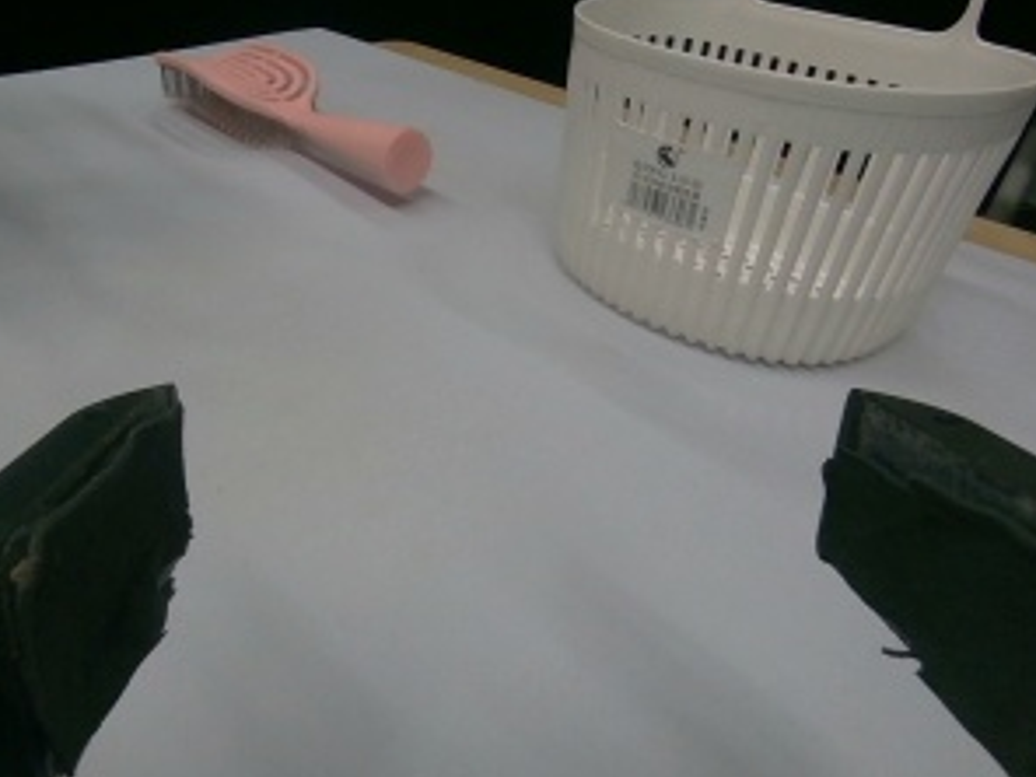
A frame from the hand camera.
If a hand at the photo's centre reaches for the basket @ (789, 141), does it go left or right?
Answer: right
Moving the basket @ (789, 141) which way, right or left, would make it more off-centre in the picture?
Answer: right
